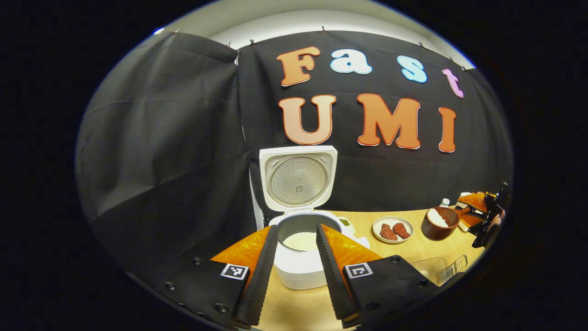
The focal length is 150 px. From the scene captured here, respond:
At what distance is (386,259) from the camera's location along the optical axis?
59 millimetres

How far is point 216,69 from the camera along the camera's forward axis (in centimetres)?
61.3

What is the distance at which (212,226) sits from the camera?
2.081 feet

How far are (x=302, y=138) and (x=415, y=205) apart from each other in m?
0.815

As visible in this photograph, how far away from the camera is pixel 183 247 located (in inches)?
16.62

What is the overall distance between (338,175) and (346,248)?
71.6 centimetres

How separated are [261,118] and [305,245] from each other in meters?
0.845

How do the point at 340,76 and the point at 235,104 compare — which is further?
the point at 235,104

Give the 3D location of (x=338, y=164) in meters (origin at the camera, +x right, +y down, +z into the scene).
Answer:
(0.245, -0.023, 0.761)

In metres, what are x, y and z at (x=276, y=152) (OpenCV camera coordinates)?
(-0.045, -0.049, 0.401)

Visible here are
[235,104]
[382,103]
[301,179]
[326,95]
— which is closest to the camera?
[301,179]

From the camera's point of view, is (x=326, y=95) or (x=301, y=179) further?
(x=326, y=95)

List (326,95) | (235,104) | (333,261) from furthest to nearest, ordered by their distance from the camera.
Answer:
(235,104) → (326,95) → (333,261)

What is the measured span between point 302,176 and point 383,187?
520 mm

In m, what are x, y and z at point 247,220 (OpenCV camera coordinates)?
(-0.323, 0.419, 0.943)

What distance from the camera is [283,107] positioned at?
0.819 m

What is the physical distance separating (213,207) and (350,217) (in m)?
0.709

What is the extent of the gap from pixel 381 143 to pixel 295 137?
48.2 cm

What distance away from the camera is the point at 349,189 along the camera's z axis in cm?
76.8

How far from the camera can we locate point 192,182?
55.1 centimetres

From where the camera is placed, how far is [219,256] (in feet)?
0.257

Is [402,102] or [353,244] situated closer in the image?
[353,244]

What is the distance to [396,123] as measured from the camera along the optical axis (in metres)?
0.560
